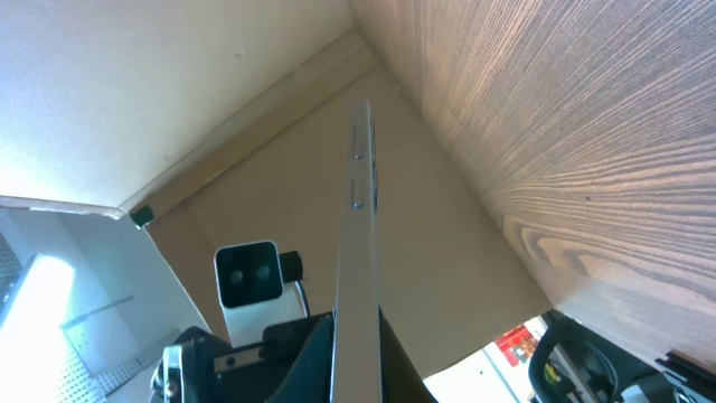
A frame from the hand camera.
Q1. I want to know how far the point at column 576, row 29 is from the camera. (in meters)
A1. Estimated at 0.226 m.

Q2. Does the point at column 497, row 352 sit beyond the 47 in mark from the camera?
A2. yep

